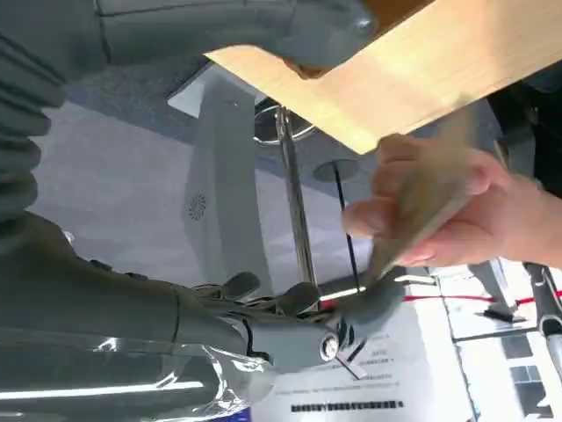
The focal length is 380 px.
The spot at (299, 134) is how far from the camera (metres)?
1.91
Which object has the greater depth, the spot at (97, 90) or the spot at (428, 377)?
spot at (428, 377)
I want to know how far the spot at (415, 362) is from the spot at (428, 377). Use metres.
0.23
